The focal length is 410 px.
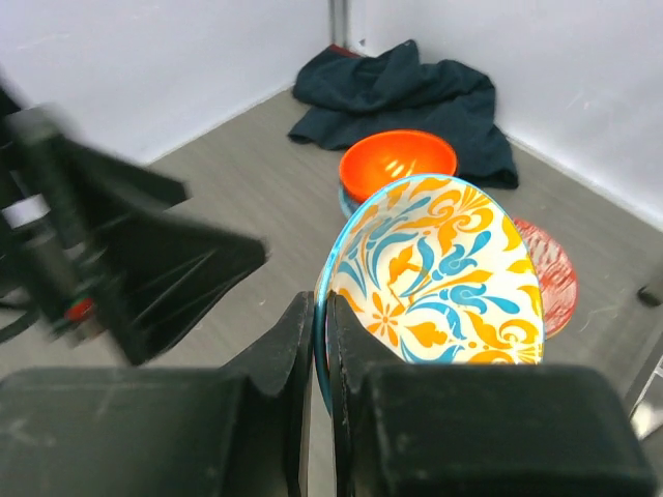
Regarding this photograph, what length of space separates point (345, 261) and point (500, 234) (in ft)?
0.25

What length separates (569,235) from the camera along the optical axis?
482mm

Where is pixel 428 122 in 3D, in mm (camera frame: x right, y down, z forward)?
(137, -174, 542)

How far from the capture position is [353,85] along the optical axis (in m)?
0.60

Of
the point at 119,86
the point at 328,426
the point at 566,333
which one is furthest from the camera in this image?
the point at 119,86

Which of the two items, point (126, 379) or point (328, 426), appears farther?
point (328, 426)

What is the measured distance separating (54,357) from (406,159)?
428 mm

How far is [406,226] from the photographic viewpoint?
0.592 feet

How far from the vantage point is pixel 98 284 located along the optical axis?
0.14 metres

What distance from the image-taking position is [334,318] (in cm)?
11.5

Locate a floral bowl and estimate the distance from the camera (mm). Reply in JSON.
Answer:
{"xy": [440, 280], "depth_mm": 195}

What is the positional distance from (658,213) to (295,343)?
58.2 cm

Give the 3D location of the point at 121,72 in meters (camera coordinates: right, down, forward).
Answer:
(-0.268, -0.237, 0.530)

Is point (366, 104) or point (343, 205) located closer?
point (343, 205)

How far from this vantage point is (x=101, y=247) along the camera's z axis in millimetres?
139

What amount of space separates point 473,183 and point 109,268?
48.0cm

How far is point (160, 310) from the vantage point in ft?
0.56

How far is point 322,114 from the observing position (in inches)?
23.60
